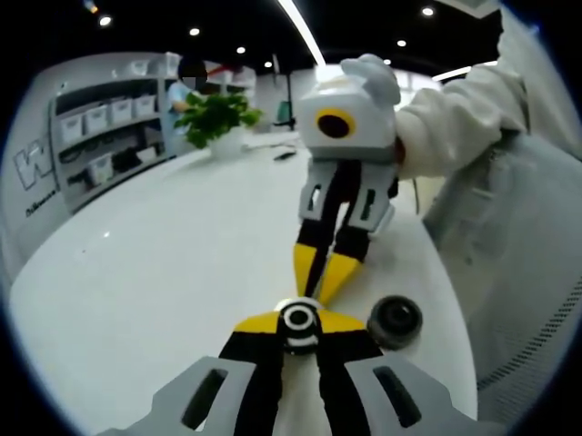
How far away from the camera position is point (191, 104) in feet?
1.935

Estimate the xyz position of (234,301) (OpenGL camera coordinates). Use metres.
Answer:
(-0.054, -0.070, -0.157)

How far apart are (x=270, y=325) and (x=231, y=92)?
4.307 meters

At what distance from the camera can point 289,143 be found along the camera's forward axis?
37.24 inches

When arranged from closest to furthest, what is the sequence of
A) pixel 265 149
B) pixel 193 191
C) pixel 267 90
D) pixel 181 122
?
pixel 193 191
pixel 181 122
pixel 265 149
pixel 267 90

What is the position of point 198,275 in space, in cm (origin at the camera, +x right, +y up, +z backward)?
(-10.3, -5.6, -18.3)

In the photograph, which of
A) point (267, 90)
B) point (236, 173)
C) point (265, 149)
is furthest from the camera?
point (267, 90)

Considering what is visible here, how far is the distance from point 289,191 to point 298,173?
4.54 inches

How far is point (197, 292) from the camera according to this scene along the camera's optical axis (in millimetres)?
163

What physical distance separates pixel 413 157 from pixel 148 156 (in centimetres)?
267.4

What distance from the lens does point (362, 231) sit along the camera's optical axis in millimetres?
139

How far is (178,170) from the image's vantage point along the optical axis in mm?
685

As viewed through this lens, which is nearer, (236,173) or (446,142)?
(446,142)

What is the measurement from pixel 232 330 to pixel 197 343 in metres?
0.032

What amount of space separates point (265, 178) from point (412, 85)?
5.533 metres

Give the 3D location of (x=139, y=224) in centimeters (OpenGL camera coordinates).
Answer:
(-30.7, -0.4, -29.1)

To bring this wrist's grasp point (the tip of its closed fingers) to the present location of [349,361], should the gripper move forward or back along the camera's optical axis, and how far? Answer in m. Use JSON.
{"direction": "back", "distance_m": 0.057}

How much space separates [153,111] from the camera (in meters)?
1.483

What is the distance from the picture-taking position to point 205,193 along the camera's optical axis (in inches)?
15.76

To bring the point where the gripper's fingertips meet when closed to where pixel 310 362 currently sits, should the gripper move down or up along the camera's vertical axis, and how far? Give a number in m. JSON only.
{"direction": "down", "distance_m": 0.037}

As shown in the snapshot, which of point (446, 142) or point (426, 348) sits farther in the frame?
point (446, 142)

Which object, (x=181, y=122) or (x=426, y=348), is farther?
(x=181, y=122)

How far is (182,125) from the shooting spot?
22.74 inches

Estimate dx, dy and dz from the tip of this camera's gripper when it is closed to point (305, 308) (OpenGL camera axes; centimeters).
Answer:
(0.3, 0.2, -0.4)

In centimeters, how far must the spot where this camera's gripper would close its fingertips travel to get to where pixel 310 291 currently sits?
3.8

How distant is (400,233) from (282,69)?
5691mm

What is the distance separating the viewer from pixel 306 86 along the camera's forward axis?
4.225m
